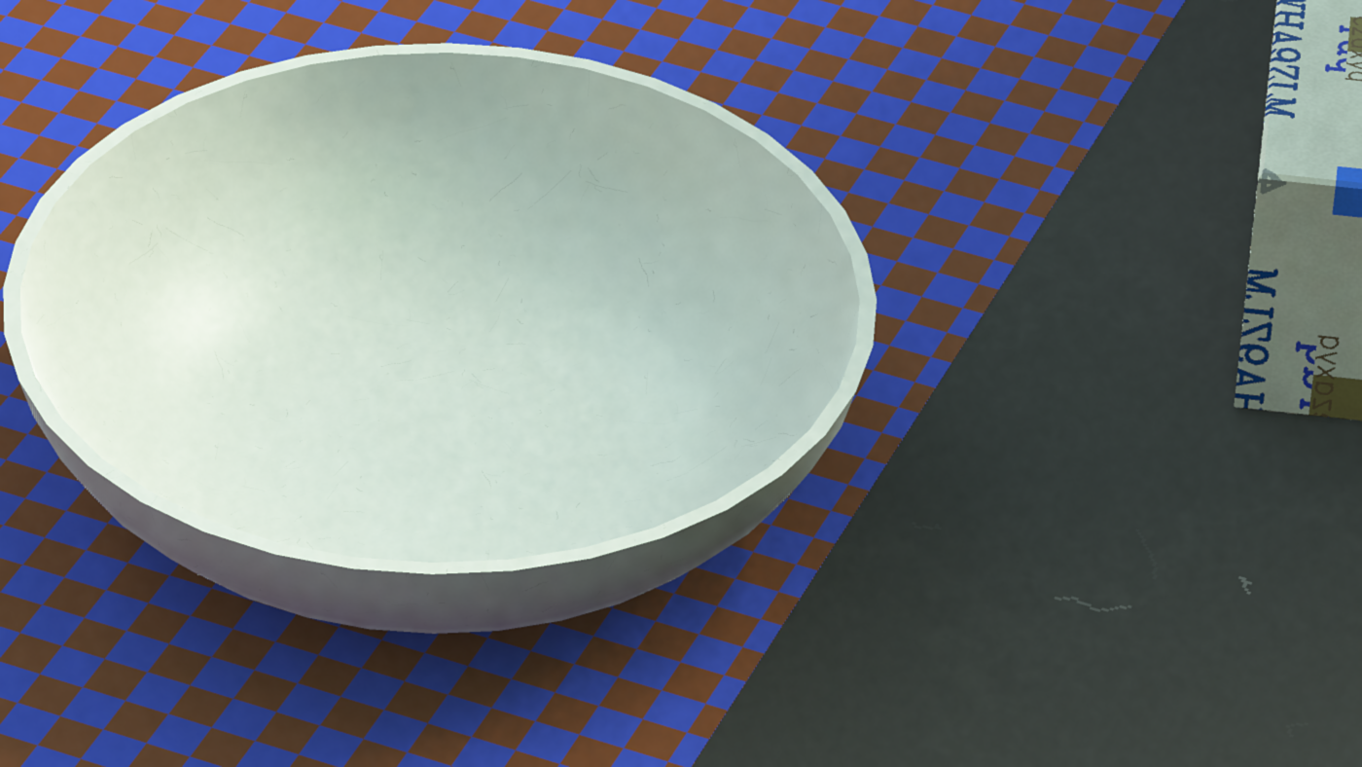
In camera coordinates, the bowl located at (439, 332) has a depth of 113 cm.
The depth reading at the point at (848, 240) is 109 cm.
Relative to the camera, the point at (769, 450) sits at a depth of 108 cm.
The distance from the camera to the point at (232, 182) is 113 cm.
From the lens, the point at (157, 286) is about 112 cm away.
